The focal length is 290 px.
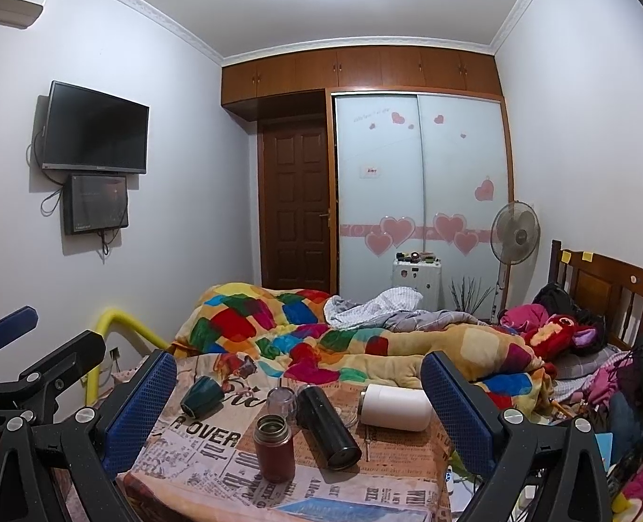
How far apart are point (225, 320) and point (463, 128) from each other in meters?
2.27

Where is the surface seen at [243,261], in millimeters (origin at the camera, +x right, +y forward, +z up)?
(-829, 3045, 3)

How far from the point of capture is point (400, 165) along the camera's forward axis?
222.7 cm

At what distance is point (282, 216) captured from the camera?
315.7 cm

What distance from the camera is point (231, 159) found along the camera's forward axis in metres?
2.69

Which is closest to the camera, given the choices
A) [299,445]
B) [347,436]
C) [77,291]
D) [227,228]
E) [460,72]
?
[347,436]

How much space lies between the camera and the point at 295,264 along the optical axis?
3.22 metres

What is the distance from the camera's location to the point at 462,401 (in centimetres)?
8.5

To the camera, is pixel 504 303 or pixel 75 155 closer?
pixel 75 155

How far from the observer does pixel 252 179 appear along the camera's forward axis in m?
3.12

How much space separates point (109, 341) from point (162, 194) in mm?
1029

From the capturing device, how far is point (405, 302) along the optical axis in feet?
3.98

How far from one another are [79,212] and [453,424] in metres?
1.52

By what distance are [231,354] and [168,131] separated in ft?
5.60

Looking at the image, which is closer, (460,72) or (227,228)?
(460,72)

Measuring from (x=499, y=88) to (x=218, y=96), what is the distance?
2.58m

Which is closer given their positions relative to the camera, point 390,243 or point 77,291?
point 77,291

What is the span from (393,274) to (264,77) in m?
2.06

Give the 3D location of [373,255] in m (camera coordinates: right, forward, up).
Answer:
(0.432, 2.388, 0.048)

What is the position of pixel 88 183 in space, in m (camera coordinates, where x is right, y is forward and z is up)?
(-1.121, 1.053, 0.400)

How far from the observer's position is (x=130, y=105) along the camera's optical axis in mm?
1245

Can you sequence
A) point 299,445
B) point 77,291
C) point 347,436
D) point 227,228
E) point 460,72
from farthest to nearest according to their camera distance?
point 227,228
point 460,72
point 77,291
point 299,445
point 347,436

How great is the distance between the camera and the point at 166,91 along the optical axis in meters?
1.62
